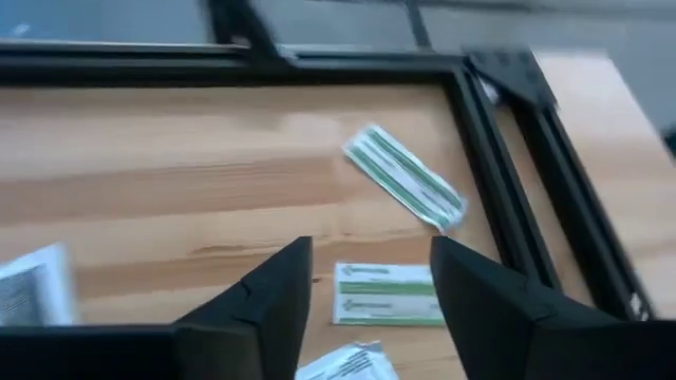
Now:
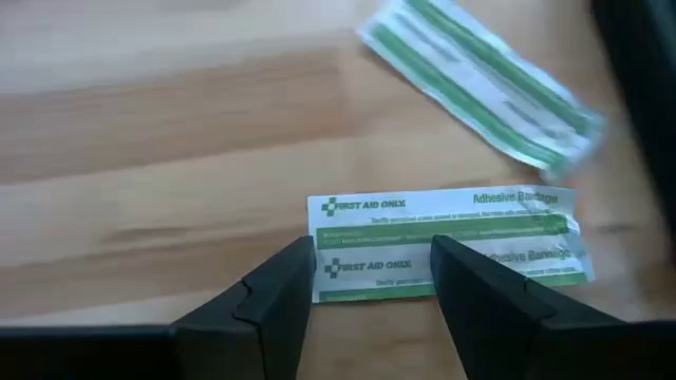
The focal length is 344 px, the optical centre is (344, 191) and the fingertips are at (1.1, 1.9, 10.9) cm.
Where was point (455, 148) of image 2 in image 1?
[394, 214]
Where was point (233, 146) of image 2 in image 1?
[271, 203]
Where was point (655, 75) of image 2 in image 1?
[490, 180]
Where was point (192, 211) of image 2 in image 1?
[245, 238]
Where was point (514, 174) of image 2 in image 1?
[425, 229]
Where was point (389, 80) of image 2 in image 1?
[360, 176]
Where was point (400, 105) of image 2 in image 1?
[366, 189]
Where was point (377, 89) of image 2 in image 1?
[353, 180]
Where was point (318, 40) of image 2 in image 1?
[321, 151]
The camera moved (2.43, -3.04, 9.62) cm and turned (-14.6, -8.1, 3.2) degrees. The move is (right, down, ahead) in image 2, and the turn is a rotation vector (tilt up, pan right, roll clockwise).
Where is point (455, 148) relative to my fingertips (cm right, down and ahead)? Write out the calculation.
In image 1: (394, 214)
Lens distortion: small
Without the rotation = (394, 214) rotated by (14.6, 8.1, -3.2) degrees = (445, 120)
Disparity in y = 120 - 148 = -28 px
Pixels from centre = 120 - 191 = -71 px
Depth = (focal length × move down - pixels from centre × move ahead) / disparity = (344 × (-3.04) - (-71) × 9.62) / (-28) = (-1045.76 - (-683.02)) / (-28) = -362.74 / (-28) = 13.0 cm
Right of the camera = (x - centre x) × depth / focal length = (455 - 344) × 13.0 / 344 = 4.2 cm
Down from the camera = (y - centre y) × depth / focal length = (148 - 191) × 13.0 / 344 = -1.6 cm
Offset = (right, down, depth) - fingertips = (4.2, -1.6, 13.0) - (1.1, 1.9, 10.9) = (3.1, -3.5, 2.1) cm
Between the fingers? no
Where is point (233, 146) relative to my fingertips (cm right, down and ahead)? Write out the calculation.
In image 1: (271, 203)
Lens distortion: small
Without the rotation = (271, 203) rotated by (14.6, 8.1, -3.2) degrees = (318, 117)
Disparity in x = 318 - 233 = 85 px
Pixels from centre = 318 - 344 = -26 px
Depth = (focal length × move right - pixels from centre × move ahead) / disparity = (344 × 2.43 - (-26) × 9.62) / 85 = (835.92 - (-250.12)) / 85 = 1086.04 / 85 = 12.8 cm
Right of the camera = (x - centre x) × depth / focal length = (233 - 344) × 12.8 / 344 = -4.1 cm
Down from the camera = (y - centre y) × depth / focal length = (146 - 191) × 12.8 / 344 = -1.7 cm
Offset = (right, down, depth) - fingertips = (-4.1, -1.7, 12.8) - (1.1, 1.9, 10.9) = (-5.2, -3.6, 1.9) cm
Between the fingers? no
